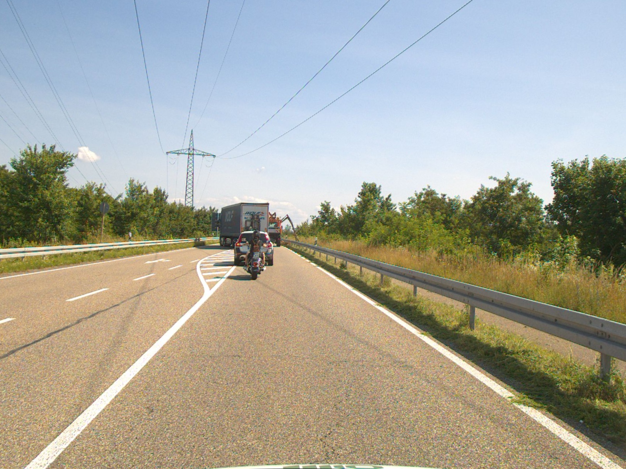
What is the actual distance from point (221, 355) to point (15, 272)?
15973mm

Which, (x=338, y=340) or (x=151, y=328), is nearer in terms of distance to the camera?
(x=338, y=340)

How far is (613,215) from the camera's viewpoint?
93.6 ft

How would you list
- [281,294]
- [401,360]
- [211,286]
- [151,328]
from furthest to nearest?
[211,286], [281,294], [151,328], [401,360]

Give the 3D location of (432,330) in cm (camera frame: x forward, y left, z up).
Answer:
(1014, -191, -145)

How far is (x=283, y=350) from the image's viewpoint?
821 centimetres

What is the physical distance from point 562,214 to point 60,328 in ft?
92.8

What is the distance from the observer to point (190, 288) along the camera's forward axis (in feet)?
55.3

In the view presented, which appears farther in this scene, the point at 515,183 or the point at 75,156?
the point at 515,183

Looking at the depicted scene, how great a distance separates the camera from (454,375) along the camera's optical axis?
276 inches

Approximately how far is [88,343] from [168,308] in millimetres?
3891

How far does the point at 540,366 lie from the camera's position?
7.07 metres

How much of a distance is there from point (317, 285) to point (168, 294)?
5063 mm

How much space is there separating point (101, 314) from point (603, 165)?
79.3 ft

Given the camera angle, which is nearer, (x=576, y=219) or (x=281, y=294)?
(x=281, y=294)

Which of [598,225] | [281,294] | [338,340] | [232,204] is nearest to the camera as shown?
[338,340]

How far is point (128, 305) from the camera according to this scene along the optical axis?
42.2 ft

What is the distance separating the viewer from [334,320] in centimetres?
1096

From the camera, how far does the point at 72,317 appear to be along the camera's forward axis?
1081 cm

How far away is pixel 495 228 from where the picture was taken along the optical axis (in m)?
41.5

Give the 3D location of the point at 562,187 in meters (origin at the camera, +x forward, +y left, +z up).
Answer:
(32.40, -12.70, 2.28)

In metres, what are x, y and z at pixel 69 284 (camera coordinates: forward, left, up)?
(17.17, 6.67, -1.32)

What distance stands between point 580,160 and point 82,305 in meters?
28.3
